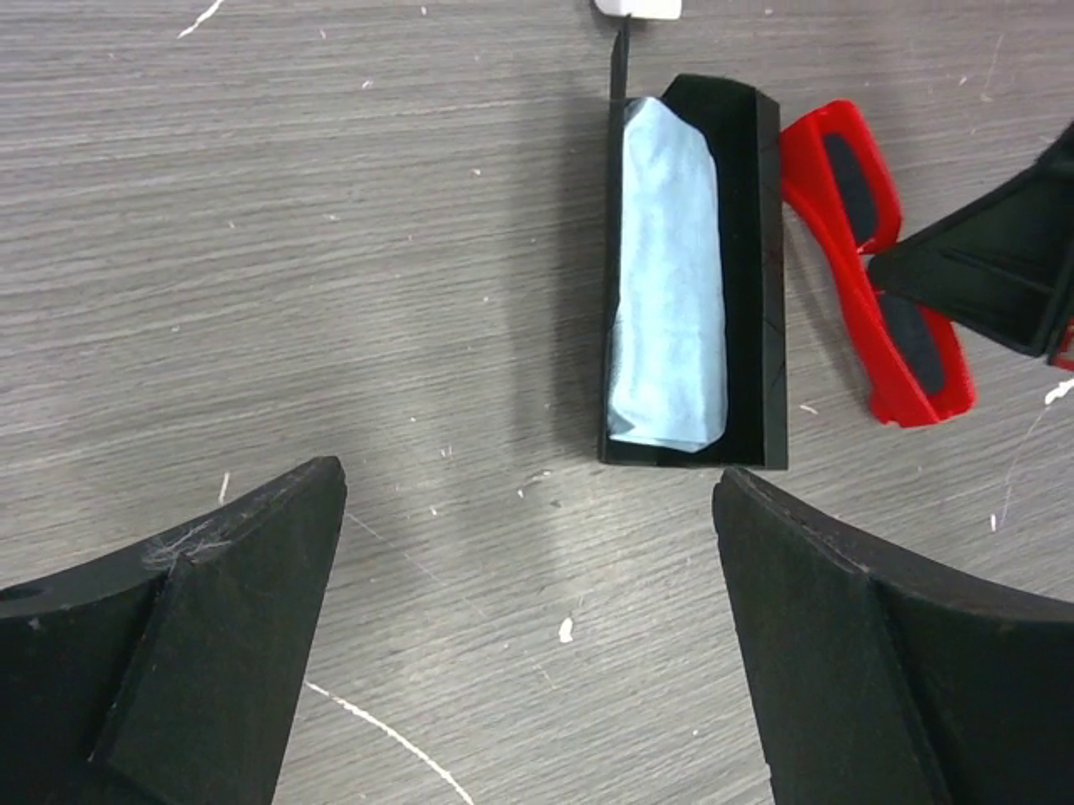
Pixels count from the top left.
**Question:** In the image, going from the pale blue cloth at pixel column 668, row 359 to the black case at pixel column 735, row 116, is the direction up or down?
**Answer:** up

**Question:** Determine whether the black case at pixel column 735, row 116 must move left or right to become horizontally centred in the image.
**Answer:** left

